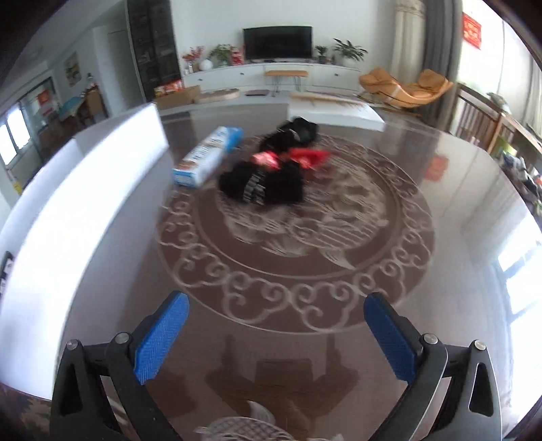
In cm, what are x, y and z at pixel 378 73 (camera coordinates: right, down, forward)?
(110.7, -170.3, 154.1)

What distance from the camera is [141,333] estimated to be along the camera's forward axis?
0.066 metres

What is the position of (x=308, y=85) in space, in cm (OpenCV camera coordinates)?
(43.6, -190.1, 218.6)

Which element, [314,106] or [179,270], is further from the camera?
[314,106]

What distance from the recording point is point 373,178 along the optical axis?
10.40 inches

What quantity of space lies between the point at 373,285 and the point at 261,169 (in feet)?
0.544

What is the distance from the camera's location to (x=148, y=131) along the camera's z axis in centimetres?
27.3

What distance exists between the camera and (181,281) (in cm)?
18.2

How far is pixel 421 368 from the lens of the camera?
0.153 feet

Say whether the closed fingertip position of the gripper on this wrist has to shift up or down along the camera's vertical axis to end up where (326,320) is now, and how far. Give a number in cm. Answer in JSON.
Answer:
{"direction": "down", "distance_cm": 3.4}

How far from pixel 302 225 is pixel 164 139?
30.7cm

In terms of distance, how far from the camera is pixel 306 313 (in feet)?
0.526

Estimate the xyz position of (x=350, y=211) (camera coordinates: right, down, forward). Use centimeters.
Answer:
(8.6, -2.4, 22.6)

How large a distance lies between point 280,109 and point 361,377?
0.526 metres

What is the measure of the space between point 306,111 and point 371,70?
8.782 feet

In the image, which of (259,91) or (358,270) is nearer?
(358,270)

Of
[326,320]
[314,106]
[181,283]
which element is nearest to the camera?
[326,320]

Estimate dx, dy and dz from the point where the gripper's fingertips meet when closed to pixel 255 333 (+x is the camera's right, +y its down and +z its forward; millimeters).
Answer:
(-16, 43, 22)

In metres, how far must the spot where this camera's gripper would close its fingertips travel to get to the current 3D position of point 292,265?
0.061

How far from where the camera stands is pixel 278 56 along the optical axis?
6.697 ft

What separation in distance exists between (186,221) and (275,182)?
0.366 ft

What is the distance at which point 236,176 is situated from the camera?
0.231 meters

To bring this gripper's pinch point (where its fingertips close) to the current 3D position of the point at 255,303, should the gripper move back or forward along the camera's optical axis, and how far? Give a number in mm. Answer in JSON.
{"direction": "forward", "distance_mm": 38}

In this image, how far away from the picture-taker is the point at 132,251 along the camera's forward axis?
0.671 ft

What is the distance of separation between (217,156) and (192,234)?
0.132 metres

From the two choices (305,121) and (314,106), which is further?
(314,106)

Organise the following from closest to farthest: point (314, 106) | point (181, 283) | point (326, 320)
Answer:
point (326, 320), point (181, 283), point (314, 106)
